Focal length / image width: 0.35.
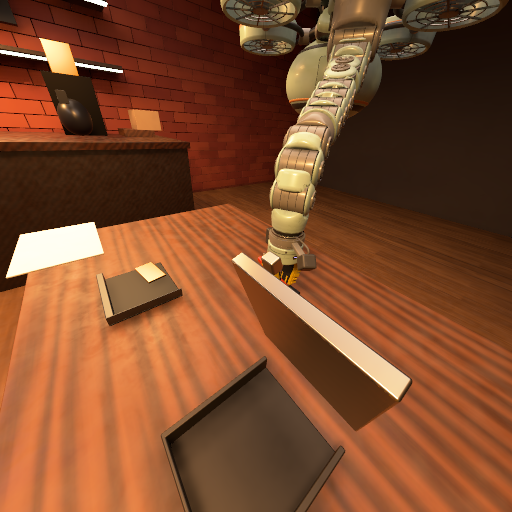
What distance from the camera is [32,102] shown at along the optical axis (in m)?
2.172

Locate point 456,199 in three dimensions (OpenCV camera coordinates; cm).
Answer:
(299.8, -84.5, 302.1)

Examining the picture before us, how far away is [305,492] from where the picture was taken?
0.804 ft

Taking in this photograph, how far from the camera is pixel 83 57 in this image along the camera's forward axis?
7.378 feet

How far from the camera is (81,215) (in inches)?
60.88

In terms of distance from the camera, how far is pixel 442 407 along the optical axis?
0.333m

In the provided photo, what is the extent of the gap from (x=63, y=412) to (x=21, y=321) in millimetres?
266

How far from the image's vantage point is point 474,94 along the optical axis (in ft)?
8.528

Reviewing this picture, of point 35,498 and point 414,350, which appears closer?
point 35,498

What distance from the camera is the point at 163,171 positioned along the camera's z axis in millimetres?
1761

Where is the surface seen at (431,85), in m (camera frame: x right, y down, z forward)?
(2.490, -2.419, 2.867)

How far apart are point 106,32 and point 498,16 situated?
4448 mm

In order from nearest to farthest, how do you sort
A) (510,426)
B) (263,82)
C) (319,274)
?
(510,426)
(319,274)
(263,82)

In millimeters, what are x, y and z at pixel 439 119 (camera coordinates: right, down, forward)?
(2640, -1964, 2907)

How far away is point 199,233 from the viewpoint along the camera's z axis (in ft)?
2.673

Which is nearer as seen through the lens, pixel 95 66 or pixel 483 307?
pixel 483 307

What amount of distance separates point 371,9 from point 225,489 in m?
0.927

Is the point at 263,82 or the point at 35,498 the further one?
the point at 263,82

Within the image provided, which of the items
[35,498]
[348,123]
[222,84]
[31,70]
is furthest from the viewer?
[348,123]

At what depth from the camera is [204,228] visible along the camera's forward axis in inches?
33.69

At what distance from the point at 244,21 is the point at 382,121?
3823mm

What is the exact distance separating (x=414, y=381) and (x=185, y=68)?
13.129ft

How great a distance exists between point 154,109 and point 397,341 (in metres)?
3.711
